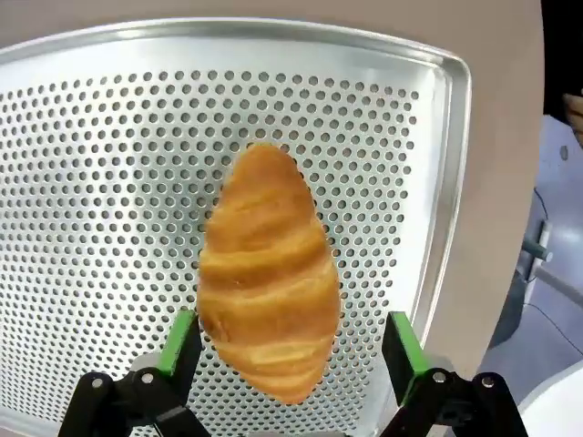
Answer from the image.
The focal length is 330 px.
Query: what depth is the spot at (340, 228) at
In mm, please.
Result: From the viewpoint of this photo, the spot at (340, 228) is 180 millimetres away.
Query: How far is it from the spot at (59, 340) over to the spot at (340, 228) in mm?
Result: The direct distance between the spot at (59, 340) and the spot at (340, 228) works out to 198 millimetres.
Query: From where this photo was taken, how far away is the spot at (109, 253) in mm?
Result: The spot at (109, 253) has a depth from the camera of 162 millimetres.
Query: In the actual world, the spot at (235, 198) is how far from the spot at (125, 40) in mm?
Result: The segment joining the spot at (235, 198) and the spot at (125, 40) has a length of 99 millimetres.
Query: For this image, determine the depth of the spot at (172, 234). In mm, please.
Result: From where the picture was taken, the spot at (172, 234) is about 165 millimetres away.
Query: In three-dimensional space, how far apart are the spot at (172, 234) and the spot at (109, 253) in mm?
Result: The spot at (109, 253) lies at a distance from the spot at (172, 234) of about 39 millimetres.
